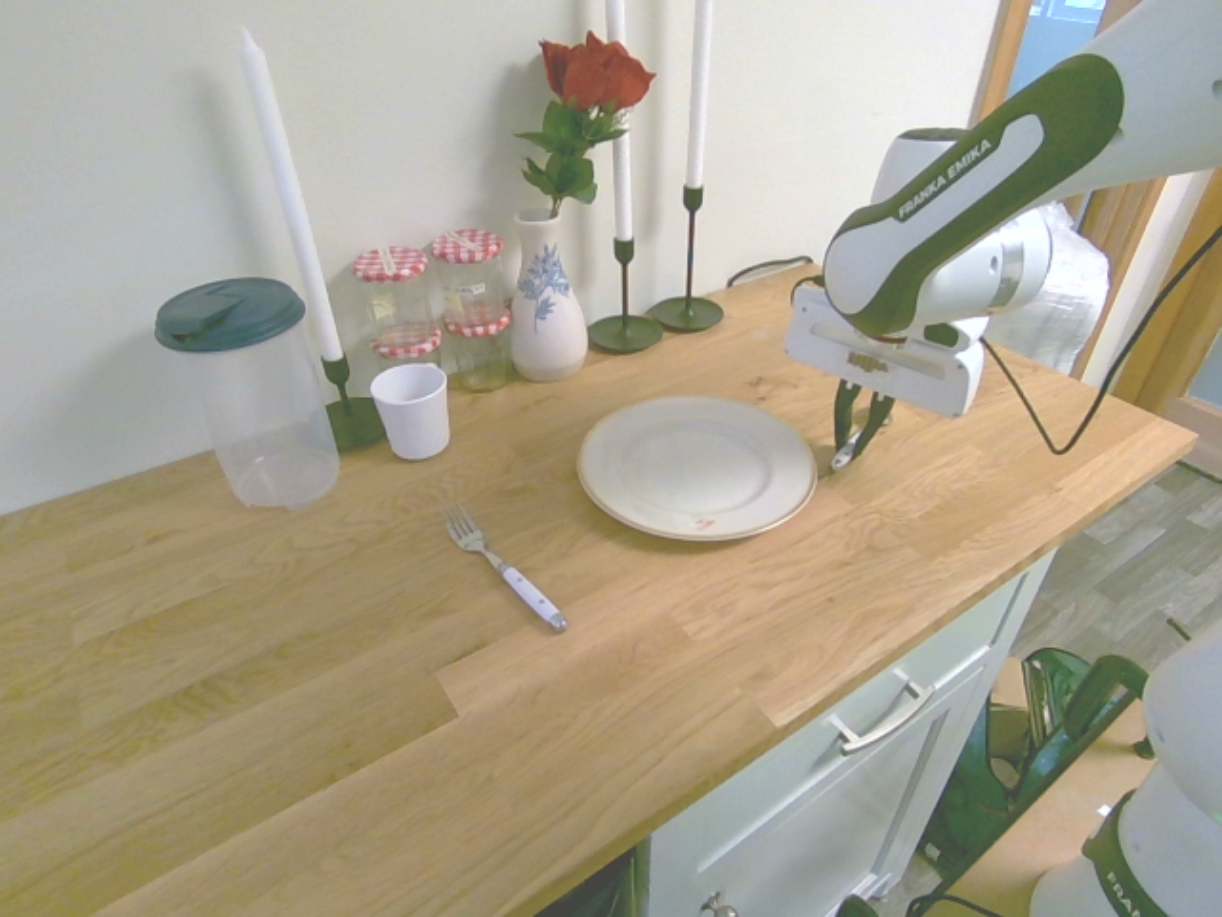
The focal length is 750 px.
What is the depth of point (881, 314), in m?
0.56
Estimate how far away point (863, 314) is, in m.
0.57
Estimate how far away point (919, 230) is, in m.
0.51
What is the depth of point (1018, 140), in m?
0.44
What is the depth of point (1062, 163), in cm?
42.2
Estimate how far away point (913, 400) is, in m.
0.75
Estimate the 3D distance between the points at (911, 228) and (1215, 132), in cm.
16.8
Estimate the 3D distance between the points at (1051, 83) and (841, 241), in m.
0.18
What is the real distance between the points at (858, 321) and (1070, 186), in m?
0.17
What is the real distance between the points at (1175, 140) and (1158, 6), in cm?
6.8
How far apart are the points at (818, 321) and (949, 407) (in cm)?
15.5
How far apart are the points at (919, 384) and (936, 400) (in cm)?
2.2
